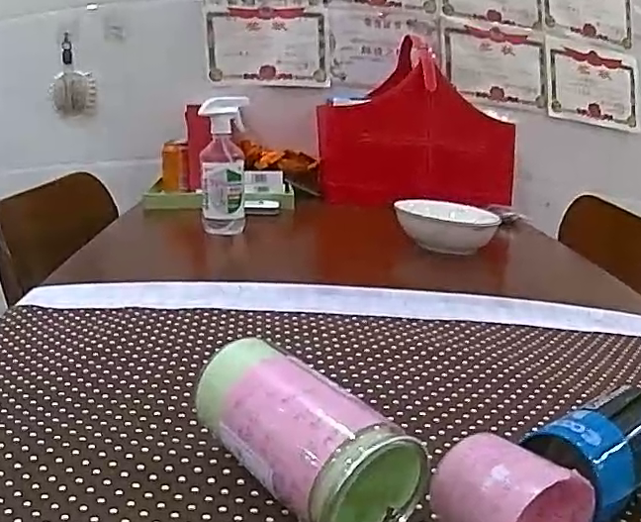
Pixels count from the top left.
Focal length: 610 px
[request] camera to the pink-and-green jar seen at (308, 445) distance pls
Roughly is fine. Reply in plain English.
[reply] 282 millimetres or so.
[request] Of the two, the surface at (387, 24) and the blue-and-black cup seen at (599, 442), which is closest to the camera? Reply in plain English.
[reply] Looks like the blue-and-black cup seen at (599, 442).
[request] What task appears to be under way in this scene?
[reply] Handling containers on a table
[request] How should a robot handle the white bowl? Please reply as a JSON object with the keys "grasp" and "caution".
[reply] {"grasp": "Grip the rim gently from above", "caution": "Keep it level and avoid knocking it, as it may be breakable"}
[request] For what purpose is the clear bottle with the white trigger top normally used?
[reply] It is normally used to spray a liquid, such as a cleaning solution.
